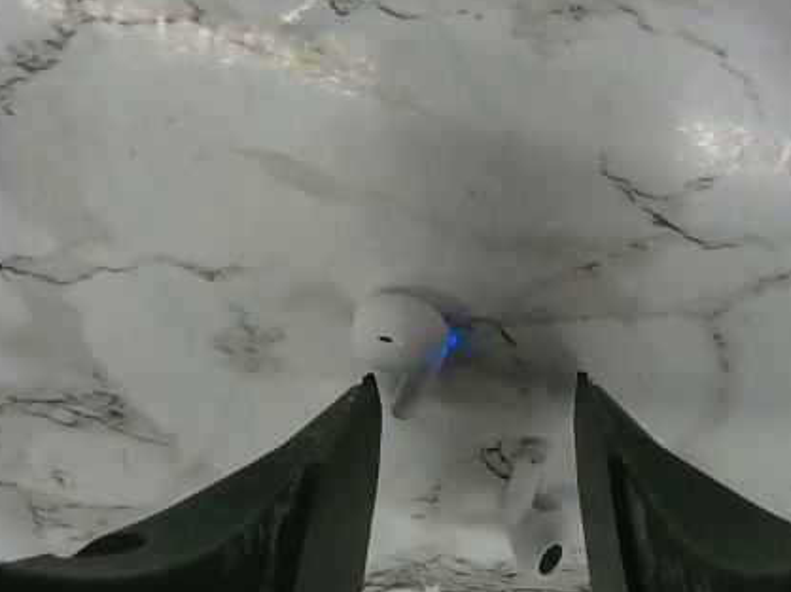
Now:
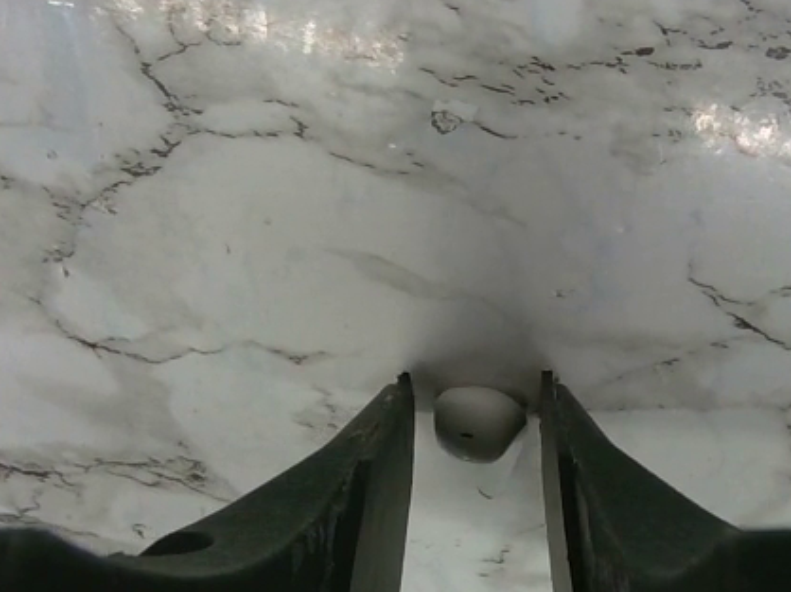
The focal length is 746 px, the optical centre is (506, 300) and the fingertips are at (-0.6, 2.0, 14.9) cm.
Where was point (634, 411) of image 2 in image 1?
[559, 324]
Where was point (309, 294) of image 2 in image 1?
[218, 200]
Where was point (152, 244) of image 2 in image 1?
[53, 149]
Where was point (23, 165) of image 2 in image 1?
out of view
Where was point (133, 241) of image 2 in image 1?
[33, 145]
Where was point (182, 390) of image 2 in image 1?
[94, 314]
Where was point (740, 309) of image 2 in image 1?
[657, 204]
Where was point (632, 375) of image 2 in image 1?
[554, 282]
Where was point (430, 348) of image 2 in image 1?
[345, 258]
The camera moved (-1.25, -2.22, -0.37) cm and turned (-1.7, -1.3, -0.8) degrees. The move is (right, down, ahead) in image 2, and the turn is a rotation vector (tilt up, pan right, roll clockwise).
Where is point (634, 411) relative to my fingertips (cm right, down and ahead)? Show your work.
Same point in image 1: (559, 324)
Lens distortion: small
With the camera's turn undone = (559, 324) rotated by (1.7, 1.3, 0.8) degrees = (576, 303)
Disparity in y = 303 - 411 = -108 px
Pixels from centre = 303 - 300 = 3 px
Depth = (focal length × move down - pixels from centre × move ahead) / disparity = (746 × (-2.22) - 3 × (-0.37)) / (-108) = (-1656.12 - (-1.11)) / (-108) = -1655.01 / (-108) = 15.3 cm
Right of the camera = (x - centre x) × depth / focal length = (634 - 506) × 15.3 / 746 = 2.6 cm
Down from the camera = (y - centre y) × depth / focal length = (411 - 300) × 15.3 / 746 = 2.3 cm
From the fingertips = (right, down, depth) - fingertips = (2.6, 2.3, 15.3) - (-0.6, 2.0, 14.9) = (3.2, 0.3, 0.4) cm
Between the fingers? maybe
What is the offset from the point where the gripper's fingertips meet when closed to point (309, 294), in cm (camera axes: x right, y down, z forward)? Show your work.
Same point in image 1: (218, 200)
Lens distortion: small
With the camera's turn undone = (218, 200) rotated by (1.7, 1.3, 0.8) degrees = (238, 174)
Disparity in y = 174 - 294 = -120 px
Pixels from centre = 174 - 300 = -126 px
Depth = (focal length × move down - pixels from centre × move ahead) / disparity = (746 × (-2.22) - (-126) × (-0.37)) / (-120) = (-1656.12 - 46.62) / (-120) = -1702.74 / (-120) = 14.2 cm
Right of the camera = (x - centre x) × depth / focal length = (309 - 506) × 14.2 / 746 = -3.7 cm
Down from the camera = (y - centre y) × depth / focal length = (294 - 300) × 14.2 / 746 = -0.1 cm
From the fingertips = (right, down, depth) - fingertips = (-3.7, -0.1, 14.2) - (-0.6, 2.0, 14.9) = (-3.1, -2.1, -0.7) cm
Between the fingers? no
